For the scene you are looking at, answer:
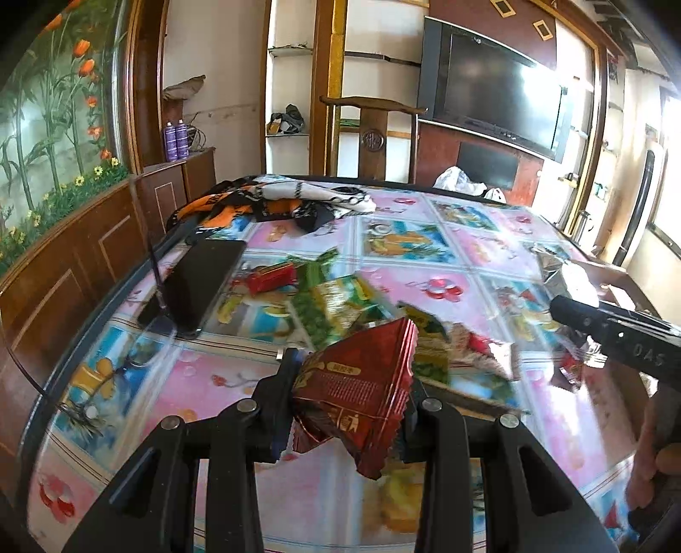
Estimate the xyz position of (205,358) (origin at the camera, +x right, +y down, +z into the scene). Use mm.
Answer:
(-107, 58, 185)

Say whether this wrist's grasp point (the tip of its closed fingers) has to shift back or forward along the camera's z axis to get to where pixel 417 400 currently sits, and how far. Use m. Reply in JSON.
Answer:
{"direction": "back", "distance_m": 0.050}

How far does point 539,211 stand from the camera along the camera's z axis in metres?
1.646

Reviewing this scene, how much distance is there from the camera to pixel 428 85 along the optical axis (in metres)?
1.055

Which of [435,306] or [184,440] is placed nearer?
[184,440]

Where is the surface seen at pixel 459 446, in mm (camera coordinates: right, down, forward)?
(33, 44, 56)

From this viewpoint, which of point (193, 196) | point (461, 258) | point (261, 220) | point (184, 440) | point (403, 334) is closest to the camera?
point (184, 440)

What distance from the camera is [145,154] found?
1.019 meters

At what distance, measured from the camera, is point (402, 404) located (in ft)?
0.242

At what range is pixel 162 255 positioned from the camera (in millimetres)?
295

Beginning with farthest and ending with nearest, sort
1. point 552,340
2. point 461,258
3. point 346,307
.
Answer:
point 461,258, point 552,340, point 346,307

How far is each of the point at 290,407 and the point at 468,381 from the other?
0.512 feet

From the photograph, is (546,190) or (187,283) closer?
(187,283)

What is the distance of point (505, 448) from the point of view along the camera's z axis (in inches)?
2.03

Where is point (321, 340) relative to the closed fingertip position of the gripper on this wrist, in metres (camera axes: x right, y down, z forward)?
(-0.011, 0.000, 0.036)

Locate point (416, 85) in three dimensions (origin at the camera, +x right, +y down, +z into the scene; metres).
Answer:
(0.456, -1.186, 1.158)

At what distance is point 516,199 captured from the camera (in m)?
1.581

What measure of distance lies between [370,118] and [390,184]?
574 mm

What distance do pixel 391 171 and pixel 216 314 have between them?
1553 millimetres

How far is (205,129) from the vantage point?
1279 mm

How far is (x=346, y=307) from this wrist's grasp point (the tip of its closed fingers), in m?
0.048

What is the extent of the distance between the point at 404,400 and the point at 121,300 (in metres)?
0.305

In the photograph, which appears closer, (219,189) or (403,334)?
(403,334)

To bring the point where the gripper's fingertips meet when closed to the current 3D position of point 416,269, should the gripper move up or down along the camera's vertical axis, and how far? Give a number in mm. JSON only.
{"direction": "up", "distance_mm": 55}

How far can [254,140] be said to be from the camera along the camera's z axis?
1360 millimetres

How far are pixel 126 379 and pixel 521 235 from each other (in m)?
0.637

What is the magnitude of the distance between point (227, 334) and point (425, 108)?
1.184 metres
